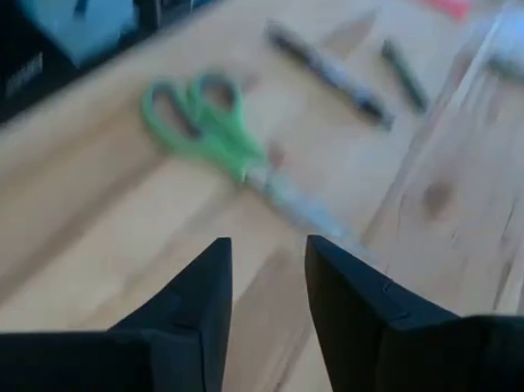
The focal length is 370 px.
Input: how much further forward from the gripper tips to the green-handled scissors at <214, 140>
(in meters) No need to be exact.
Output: Around 0.15 meters forward.
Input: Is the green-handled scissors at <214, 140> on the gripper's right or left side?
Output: Left, as far as I can tell.
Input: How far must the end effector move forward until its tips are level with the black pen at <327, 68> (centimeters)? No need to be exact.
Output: 24 centimeters.
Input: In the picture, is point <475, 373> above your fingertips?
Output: No.
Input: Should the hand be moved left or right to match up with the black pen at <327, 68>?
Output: Confirmed: right.
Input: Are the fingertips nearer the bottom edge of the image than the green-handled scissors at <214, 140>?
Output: Yes.
